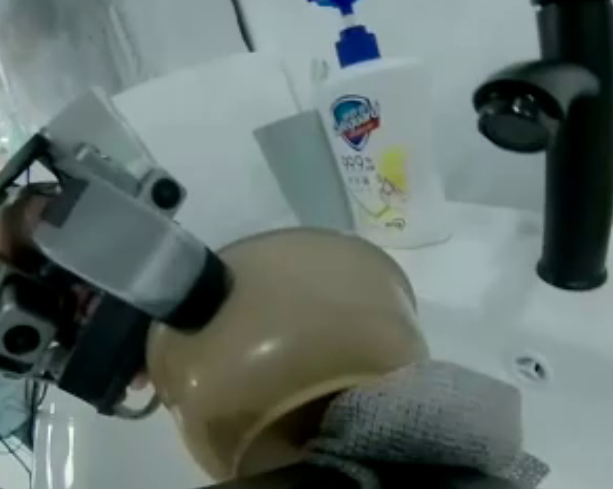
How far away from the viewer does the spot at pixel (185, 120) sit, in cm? About 41.7 cm from the camera.
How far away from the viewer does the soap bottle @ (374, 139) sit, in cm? About 22.0 cm from the camera.
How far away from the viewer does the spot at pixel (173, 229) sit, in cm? About 9.3 cm from the camera.
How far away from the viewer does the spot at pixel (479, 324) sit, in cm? About 17.1 cm from the camera.
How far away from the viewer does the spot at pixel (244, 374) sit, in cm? About 8.0 cm from the camera.
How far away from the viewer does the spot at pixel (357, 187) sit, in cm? About 25.5 cm from the camera.
